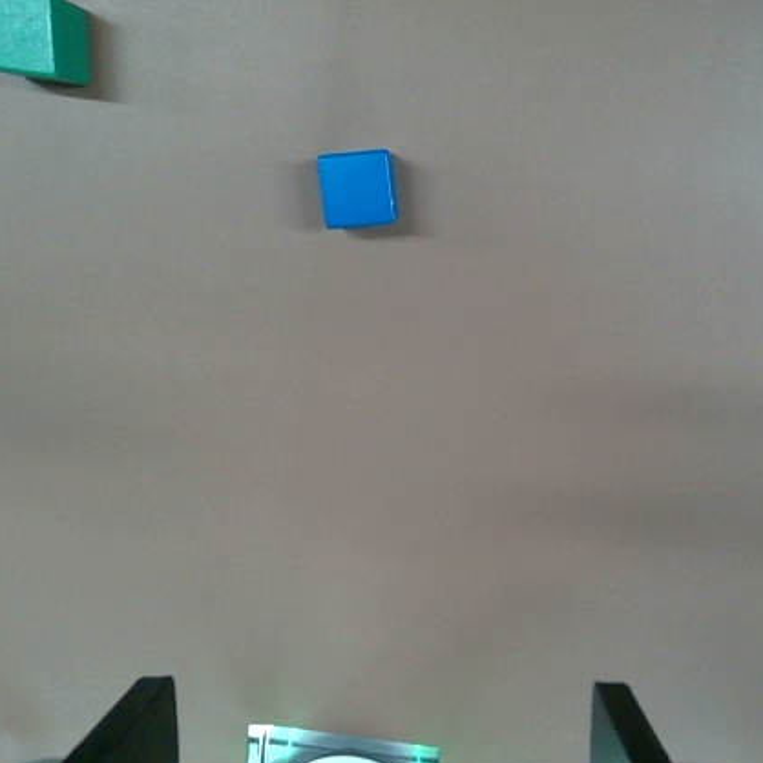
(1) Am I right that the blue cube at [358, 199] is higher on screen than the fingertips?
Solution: yes
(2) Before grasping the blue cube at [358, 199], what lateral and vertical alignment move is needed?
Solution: left 4.2 cm, up 18.8 cm
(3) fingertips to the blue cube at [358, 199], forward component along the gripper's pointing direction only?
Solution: approx. 34.9 cm
